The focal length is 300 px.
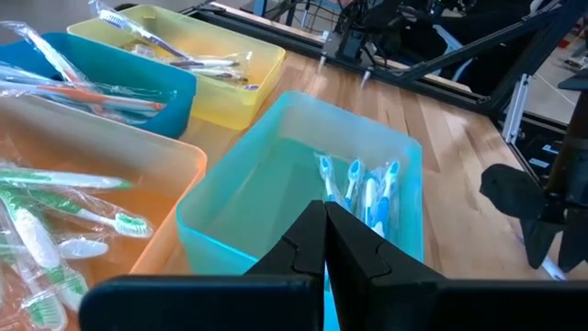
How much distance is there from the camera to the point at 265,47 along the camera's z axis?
1.690 feet

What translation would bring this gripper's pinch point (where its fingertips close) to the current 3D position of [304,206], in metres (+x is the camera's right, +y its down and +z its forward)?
(0.000, 0.025, 0.236)

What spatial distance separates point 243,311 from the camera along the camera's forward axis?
0.035m

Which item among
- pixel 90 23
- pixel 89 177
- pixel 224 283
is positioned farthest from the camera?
pixel 90 23

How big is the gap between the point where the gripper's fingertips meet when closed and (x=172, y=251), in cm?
19.6

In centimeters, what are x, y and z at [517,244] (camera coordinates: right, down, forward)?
(29.4, 10.1, 39.1)

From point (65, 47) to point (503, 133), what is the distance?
2.644 feet

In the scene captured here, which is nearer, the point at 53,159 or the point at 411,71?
the point at 53,159

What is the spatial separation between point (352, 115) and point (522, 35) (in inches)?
20.52

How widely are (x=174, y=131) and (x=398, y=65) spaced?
0.636 meters

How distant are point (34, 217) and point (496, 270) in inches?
18.17

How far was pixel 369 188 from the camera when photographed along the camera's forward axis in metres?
0.357

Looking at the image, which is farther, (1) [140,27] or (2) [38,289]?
(1) [140,27]

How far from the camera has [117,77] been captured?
14.95 inches

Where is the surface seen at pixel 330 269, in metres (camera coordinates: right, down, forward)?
(0.010, 0.031, 0.090)

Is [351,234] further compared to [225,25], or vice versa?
[225,25]

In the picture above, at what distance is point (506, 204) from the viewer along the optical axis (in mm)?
322

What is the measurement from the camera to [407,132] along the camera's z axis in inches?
21.64

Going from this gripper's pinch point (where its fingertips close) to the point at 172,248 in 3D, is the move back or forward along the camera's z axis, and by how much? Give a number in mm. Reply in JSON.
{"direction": "forward", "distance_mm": 143}

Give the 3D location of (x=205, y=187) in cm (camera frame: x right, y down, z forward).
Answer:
(-7.9, 1.6, 26.0)

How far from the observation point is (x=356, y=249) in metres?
0.069

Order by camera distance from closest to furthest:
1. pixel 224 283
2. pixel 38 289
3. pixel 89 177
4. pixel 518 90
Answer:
pixel 224 283 < pixel 38 289 < pixel 89 177 < pixel 518 90

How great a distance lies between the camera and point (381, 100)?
2.070 feet

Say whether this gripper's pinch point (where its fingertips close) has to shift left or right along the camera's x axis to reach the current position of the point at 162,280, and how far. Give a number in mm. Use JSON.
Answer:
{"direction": "left", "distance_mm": 26}

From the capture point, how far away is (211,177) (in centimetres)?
26.4

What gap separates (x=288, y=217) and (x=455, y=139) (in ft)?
1.382

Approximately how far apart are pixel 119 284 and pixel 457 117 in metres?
0.754
